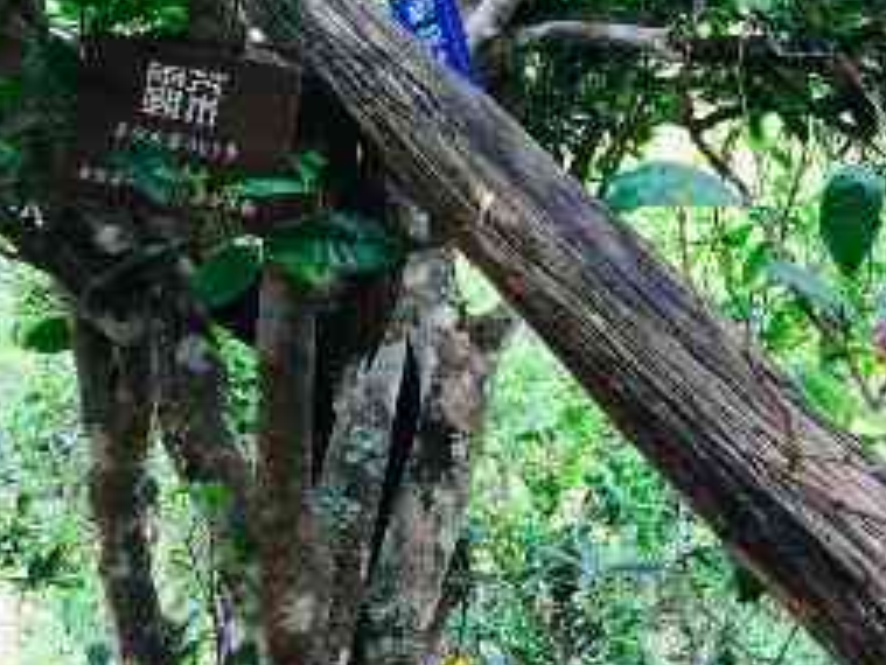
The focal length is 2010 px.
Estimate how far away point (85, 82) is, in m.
2.947
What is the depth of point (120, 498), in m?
3.594
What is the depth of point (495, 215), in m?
2.875
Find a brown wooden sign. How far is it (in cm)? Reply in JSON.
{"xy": [180, 113], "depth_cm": 289.6}
